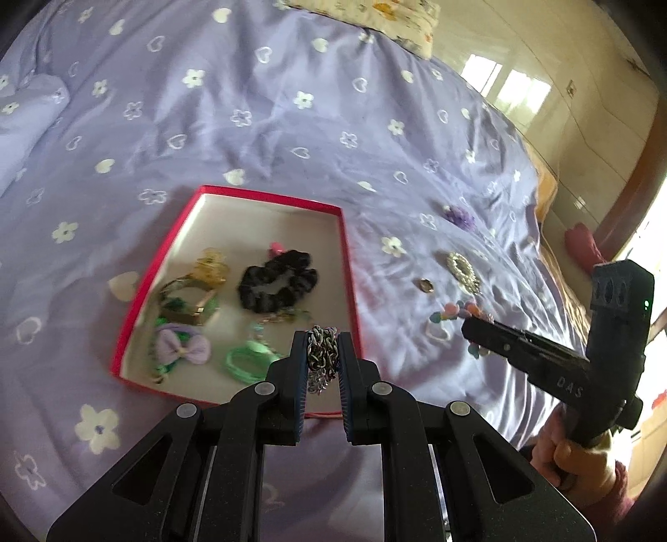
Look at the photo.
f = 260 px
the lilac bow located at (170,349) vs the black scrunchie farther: the black scrunchie
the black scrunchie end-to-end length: 84 millimetres
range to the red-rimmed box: 333 millimetres
